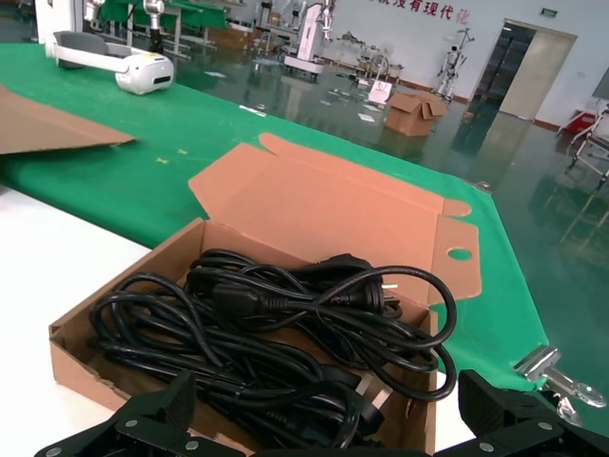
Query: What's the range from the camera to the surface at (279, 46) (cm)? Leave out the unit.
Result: 660.4
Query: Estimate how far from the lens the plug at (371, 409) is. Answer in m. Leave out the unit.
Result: 0.252
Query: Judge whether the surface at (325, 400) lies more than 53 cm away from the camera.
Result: no
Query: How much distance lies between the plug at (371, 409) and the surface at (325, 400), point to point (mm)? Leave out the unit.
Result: 44
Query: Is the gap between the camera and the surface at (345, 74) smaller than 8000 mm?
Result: yes
